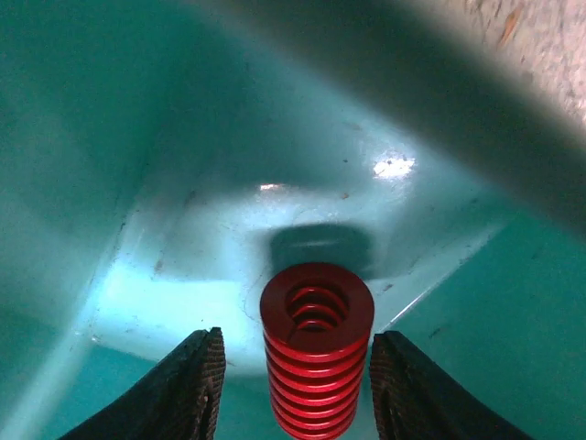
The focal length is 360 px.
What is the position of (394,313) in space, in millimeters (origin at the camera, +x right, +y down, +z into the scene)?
(32, 30, 120)

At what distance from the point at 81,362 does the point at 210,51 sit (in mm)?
112

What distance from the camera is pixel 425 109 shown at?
8.1cm

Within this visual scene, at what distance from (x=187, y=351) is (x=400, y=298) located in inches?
2.66

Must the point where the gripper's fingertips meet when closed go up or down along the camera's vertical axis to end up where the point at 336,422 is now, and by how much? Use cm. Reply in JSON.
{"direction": "down", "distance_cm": 2.5}

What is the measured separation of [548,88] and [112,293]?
0.132m

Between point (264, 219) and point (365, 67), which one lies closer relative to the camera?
point (365, 67)

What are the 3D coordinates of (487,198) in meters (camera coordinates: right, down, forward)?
(0.050, -0.007, 0.094)

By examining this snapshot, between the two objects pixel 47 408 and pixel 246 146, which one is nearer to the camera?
pixel 246 146

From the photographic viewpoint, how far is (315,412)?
10.1cm

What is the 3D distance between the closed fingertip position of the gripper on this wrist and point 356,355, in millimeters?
15

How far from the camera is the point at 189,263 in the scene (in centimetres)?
10.5

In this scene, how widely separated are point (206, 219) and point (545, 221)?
3.58 inches

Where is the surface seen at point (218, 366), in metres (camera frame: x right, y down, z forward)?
(-0.023, 0.040, 0.100)

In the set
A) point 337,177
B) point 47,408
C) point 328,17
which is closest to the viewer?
point 328,17

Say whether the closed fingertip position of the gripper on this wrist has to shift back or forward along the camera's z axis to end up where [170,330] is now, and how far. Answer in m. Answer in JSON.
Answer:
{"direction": "forward", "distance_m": 0.030}

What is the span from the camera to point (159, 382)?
66 mm

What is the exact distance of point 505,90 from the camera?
79mm

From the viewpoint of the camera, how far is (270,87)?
0.251 ft

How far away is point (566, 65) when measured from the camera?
0.248 ft

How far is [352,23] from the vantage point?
70 millimetres

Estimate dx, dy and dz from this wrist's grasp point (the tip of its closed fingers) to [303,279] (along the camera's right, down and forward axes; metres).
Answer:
(0.001, -0.019, 0.003)

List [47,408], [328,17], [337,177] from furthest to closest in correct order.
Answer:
[47,408] > [337,177] > [328,17]

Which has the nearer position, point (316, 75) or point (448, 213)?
point (316, 75)

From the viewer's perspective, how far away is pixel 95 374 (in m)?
0.122

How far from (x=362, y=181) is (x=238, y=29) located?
0.146ft

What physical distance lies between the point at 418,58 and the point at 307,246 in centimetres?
5.2
